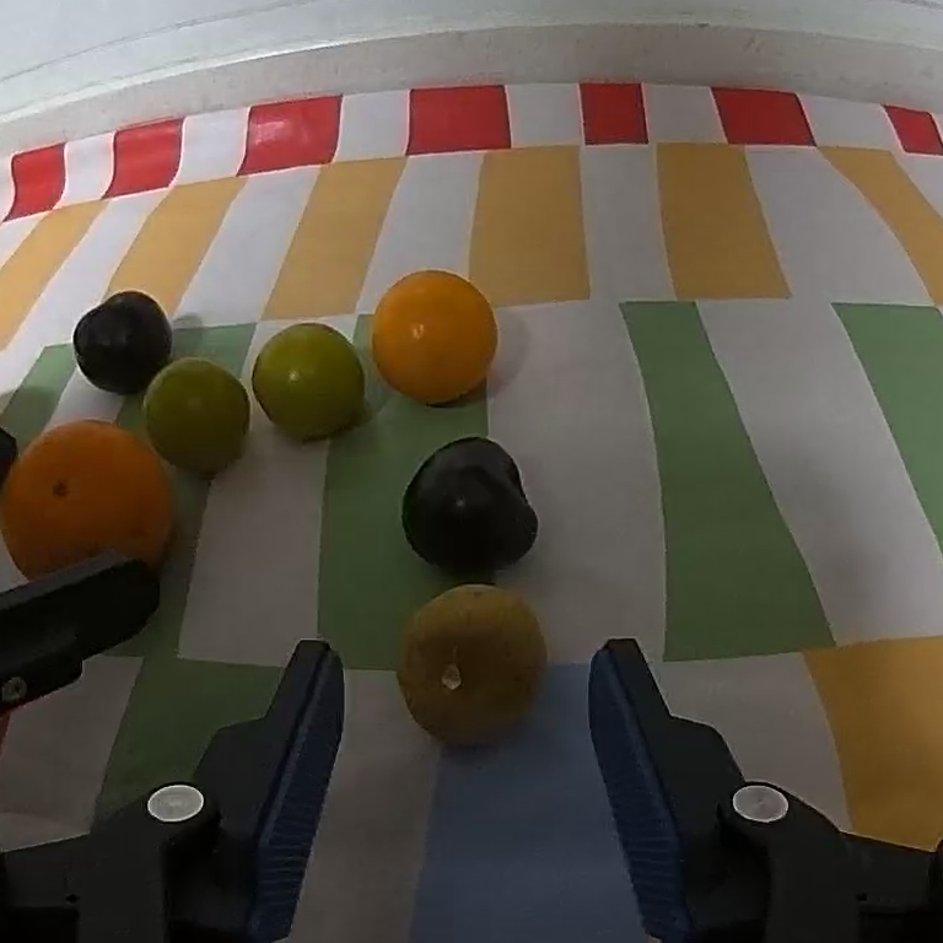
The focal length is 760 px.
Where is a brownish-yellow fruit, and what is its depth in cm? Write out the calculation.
Location: (470, 656)
Edge pixels: (460, 746), (484, 584)
Size in pixels = √((484 - 460)² + (746 - 584)²) = 164 px
True size ≈ 2.9 cm
Distance from the camera = focal length · true size / size in pixels = 760 · 2.9 / 164 = 13.4 cm
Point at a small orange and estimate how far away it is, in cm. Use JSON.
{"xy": [89, 490], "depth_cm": 14.7}
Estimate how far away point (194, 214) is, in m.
0.285
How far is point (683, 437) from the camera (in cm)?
18.2
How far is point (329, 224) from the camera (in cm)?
26.6
